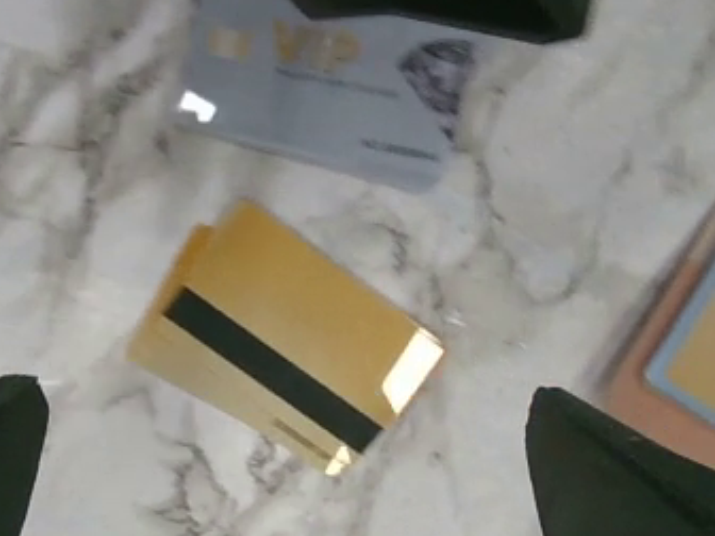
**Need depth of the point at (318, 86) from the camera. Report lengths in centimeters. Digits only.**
26.1

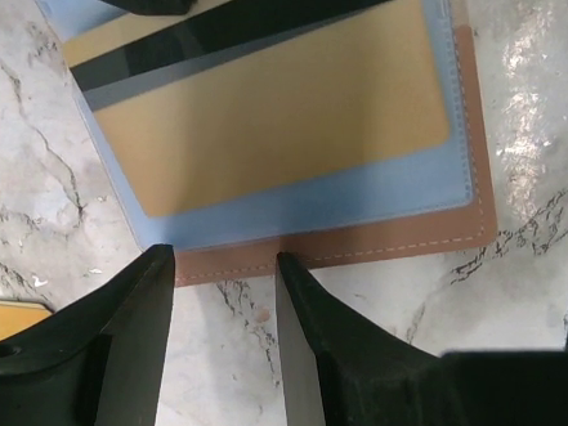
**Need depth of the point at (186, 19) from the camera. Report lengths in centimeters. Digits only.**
11.3

